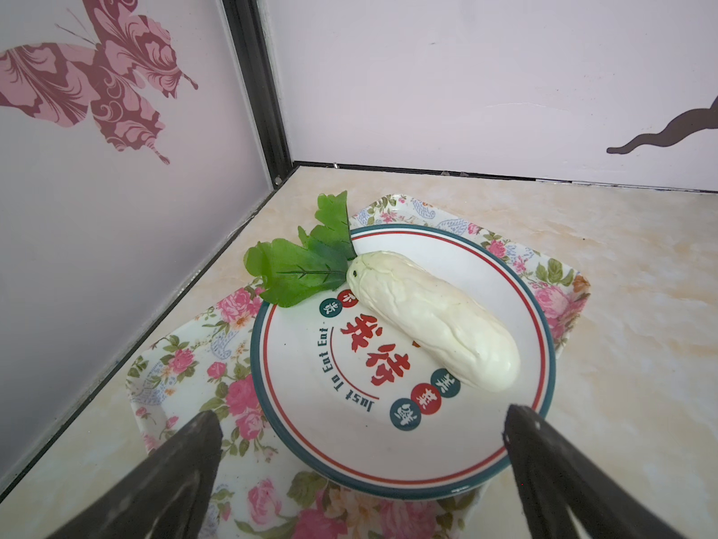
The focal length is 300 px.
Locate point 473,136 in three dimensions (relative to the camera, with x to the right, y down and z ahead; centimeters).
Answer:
(15.4, -16.7, 40.0)

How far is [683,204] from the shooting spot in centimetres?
32.2

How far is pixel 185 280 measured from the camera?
13.77 inches

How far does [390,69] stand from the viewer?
1.238 ft

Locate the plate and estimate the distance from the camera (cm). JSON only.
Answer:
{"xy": [549, 373], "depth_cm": 17.8}

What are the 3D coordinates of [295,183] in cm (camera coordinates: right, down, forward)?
(-8.6, -11.1, 40.9)

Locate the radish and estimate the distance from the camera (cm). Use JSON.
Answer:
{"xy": [432, 322], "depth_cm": 17.8}

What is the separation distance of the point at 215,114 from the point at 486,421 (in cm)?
40.7

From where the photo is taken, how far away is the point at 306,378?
198mm

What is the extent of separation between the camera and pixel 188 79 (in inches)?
12.76

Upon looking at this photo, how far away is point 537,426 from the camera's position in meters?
0.082

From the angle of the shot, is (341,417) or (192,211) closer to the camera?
(341,417)

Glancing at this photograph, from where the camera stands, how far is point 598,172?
0.382 meters

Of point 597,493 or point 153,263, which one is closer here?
point 597,493

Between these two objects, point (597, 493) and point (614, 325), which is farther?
point (614, 325)

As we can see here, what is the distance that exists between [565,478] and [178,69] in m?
0.417

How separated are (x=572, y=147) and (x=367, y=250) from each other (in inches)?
12.26

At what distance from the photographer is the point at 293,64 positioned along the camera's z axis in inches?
15.88

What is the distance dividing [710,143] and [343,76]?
0.440 metres
